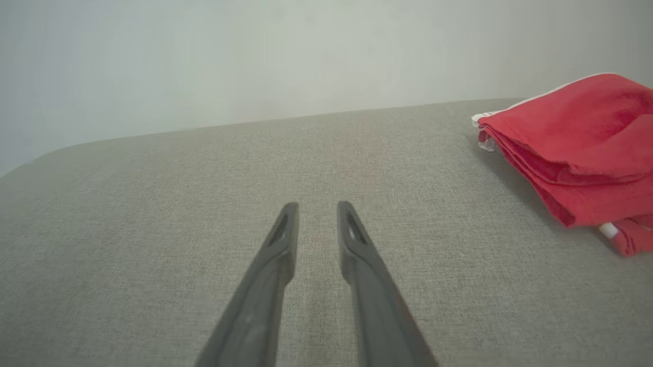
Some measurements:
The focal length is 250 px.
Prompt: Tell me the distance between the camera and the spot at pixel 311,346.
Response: 6.0 inches

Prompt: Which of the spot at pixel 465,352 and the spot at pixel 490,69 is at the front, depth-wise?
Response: the spot at pixel 465,352

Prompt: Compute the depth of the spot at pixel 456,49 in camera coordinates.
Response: 20.3 inches

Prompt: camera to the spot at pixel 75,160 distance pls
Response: 15.8 inches

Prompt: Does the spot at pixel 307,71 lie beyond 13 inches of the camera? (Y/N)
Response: Y

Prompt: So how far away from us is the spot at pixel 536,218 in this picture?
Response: 7.8 inches

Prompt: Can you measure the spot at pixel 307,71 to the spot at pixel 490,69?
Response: 15.6 inches

